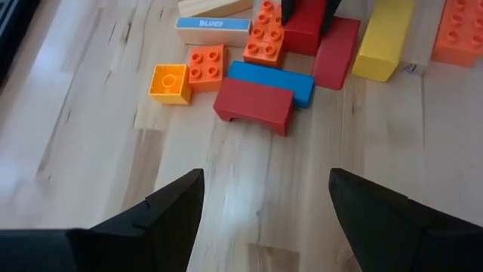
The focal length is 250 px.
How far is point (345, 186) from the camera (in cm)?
9.1
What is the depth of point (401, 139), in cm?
19.5
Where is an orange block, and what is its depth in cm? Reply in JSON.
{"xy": [458, 44], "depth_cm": 18.9}
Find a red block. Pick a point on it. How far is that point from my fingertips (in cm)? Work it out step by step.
Where the fingertips would meet: at (266, 180), depth: about 11.0 cm
Red block: at (252, 101), depth: about 19.4 cm
Forward = object depth - fingertip depth = 19.4 - 11.0 = 8.4 cm
Right of the fingertips: about -0.3 cm
Down from the fingertips: about -4.8 cm
Straight-line distance = sqrt(forward^2 + right^2 + down^2) = sqrt(8.4^2 + (-0.3)^2 + (-4.8)^2) = 9.7 cm
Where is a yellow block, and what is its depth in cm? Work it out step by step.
Pixel: (376, 63)
Opposite edges: (366, 32), (404, 44)
Span in pixels = sqrt((404 - 366)^2 + (44 - 32)^2) = 40 px
Actual span: about 3.0 cm
Depth = focal length * actual span / span in pixels = 250 * 3.0 / 40 = 18.8 cm
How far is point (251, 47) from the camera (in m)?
0.220
